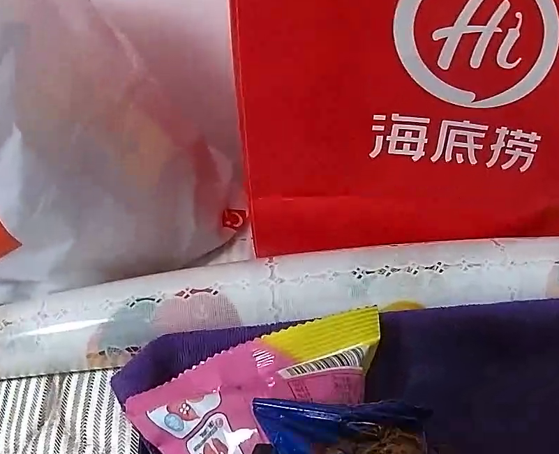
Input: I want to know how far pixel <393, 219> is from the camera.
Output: 9.6 in
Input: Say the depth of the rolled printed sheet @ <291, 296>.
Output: 7.6 in
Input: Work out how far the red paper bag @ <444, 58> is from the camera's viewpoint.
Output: 7.3 in
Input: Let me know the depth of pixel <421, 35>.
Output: 7.0 in
